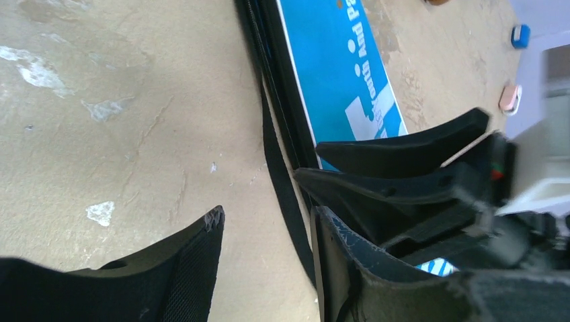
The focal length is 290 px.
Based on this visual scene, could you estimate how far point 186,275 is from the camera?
0.093 metres

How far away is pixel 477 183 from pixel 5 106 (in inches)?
10.03

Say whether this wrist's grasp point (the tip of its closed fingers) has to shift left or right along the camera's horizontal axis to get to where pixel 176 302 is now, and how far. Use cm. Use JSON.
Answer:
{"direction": "left", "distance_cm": 2.6}

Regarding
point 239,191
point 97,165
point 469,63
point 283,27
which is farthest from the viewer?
point 469,63

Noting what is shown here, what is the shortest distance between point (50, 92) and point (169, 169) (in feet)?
0.280

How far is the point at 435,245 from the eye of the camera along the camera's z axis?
0.163 m

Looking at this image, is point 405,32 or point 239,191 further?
point 405,32

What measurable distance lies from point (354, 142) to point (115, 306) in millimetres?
190

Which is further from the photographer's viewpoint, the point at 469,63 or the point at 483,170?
the point at 469,63

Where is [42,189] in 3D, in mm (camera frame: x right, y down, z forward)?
(-151, 16, 174)

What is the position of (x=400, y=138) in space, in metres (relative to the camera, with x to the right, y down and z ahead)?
(0.080, -0.018, 0.206)

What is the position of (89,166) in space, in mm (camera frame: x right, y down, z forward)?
(-131, 1, 187)

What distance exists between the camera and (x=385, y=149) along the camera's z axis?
0.205 meters

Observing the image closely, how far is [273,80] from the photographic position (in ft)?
0.837

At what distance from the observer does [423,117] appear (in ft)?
1.445

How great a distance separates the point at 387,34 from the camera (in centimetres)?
36.2

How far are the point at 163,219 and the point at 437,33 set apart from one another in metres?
0.457

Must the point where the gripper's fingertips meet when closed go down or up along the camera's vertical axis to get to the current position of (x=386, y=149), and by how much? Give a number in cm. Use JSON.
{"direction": "up", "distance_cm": 3.5}

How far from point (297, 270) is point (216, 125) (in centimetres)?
18.2

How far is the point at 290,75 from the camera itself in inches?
9.65

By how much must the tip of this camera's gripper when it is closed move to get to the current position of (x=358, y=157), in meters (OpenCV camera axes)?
(0.061, -0.030, 0.074)

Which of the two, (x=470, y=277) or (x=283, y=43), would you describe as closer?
(x=470, y=277)

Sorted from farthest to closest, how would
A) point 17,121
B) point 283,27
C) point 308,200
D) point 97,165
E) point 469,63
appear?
point 469,63
point 308,200
point 283,27
point 97,165
point 17,121

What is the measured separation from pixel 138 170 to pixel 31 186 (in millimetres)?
59

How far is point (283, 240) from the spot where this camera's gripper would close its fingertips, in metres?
0.160

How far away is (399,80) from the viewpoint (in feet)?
1.281

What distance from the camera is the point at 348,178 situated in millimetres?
190
